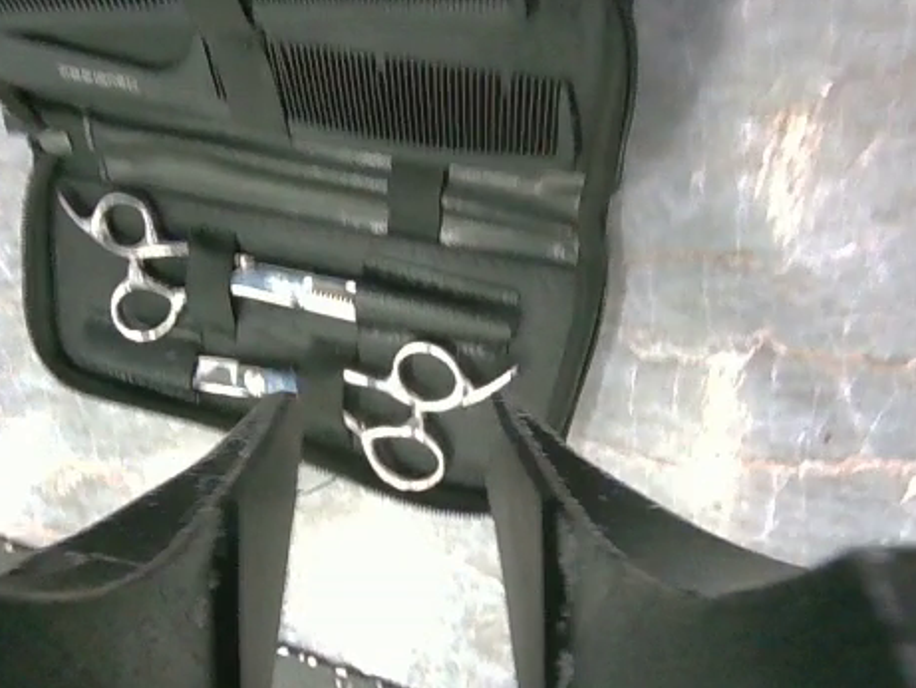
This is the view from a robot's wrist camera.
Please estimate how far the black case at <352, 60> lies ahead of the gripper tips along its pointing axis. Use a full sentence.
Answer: The approach-axis offset between the TCP and the black case at <352, 60> is 12 centimetres.
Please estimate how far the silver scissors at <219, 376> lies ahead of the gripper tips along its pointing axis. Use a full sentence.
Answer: The approach-axis offset between the TCP and the silver scissors at <219, 376> is 10 centimetres.
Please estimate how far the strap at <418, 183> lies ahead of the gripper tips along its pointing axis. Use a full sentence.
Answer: The approach-axis offset between the TCP and the strap at <418, 183> is 11 centimetres.
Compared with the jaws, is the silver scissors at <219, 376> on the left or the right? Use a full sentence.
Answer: Compared with the jaws, the silver scissors at <219, 376> is off to the left.
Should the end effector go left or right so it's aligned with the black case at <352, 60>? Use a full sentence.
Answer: The black case at <352, 60> is positioned to the gripper's left.
